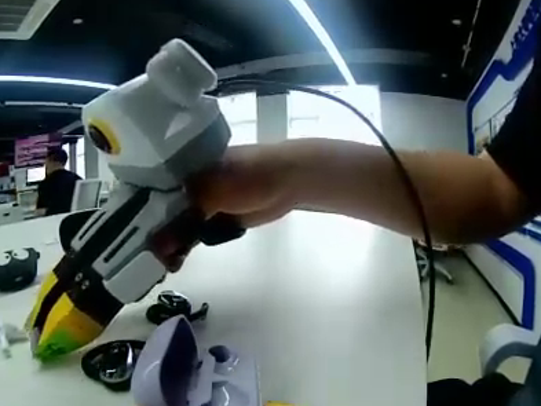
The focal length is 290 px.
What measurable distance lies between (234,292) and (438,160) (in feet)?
0.722

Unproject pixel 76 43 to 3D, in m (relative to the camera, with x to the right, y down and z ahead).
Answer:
(-2.149, -2.096, 2.551)

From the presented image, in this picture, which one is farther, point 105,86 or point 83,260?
point 105,86

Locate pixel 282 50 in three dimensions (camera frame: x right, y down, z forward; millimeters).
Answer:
(259, -2254, 3854)

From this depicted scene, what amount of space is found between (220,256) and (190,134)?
0.244m

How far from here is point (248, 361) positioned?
95mm

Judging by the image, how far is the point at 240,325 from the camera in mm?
191

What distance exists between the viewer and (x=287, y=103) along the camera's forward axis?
4.897 metres

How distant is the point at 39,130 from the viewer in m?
4.833

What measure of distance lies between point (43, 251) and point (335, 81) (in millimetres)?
4856

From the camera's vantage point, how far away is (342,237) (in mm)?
530

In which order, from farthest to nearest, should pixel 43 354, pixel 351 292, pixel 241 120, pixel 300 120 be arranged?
pixel 241 120 → pixel 300 120 → pixel 351 292 → pixel 43 354

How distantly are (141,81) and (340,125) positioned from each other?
15.441 feet

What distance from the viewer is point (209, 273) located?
0.302m

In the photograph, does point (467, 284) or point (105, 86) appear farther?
point (105, 86)

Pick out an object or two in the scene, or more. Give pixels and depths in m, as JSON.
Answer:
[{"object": "open lilac plastic earbud case", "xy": [201, 391], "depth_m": 0.073}]

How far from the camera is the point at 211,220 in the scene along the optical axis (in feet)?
0.700

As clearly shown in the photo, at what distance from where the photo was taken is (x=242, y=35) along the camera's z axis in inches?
133.04
